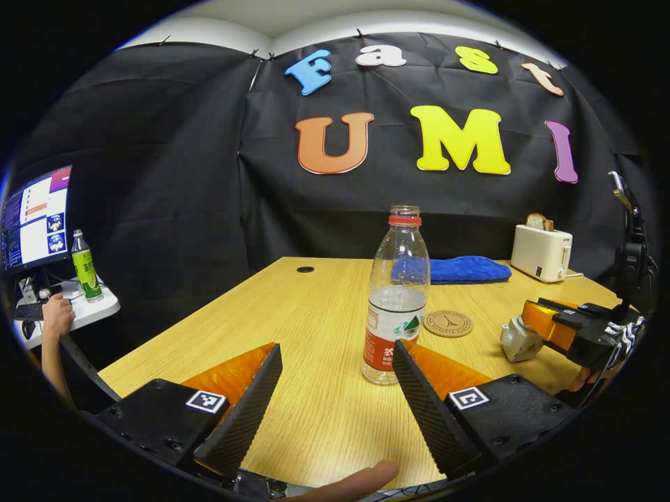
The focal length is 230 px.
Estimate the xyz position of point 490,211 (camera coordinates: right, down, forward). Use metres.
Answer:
(0.517, -0.153, 0.602)

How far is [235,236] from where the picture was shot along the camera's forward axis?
813 millimetres

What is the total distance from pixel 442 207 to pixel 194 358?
74.7cm

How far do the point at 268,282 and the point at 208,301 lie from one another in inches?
15.08

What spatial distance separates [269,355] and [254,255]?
2.620 feet

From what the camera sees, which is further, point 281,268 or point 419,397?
point 281,268

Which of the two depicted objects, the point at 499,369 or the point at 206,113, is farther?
the point at 206,113

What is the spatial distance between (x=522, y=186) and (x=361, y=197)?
0.59m

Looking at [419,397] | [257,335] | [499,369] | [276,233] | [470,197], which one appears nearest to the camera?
[419,397]

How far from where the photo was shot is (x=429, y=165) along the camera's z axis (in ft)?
2.06

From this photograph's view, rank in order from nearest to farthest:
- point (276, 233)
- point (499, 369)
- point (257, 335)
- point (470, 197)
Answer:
point (499, 369)
point (257, 335)
point (470, 197)
point (276, 233)

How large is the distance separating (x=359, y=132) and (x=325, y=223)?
0.39 m

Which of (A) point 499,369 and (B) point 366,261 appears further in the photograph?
(B) point 366,261

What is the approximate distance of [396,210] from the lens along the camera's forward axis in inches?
7.34

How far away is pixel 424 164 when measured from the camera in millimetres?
632

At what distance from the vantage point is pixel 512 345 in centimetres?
19.4

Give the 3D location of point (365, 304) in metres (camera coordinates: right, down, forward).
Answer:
(0.059, 0.117, 0.418)

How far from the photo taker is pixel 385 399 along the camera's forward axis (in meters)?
0.18

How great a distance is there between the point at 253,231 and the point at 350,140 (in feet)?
1.76

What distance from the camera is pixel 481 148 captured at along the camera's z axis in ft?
1.85

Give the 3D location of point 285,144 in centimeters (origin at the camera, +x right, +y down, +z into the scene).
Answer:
(-19.0, -46.3, 75.2)

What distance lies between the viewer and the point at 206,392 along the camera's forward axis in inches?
2.50

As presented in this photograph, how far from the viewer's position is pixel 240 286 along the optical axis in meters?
0.51
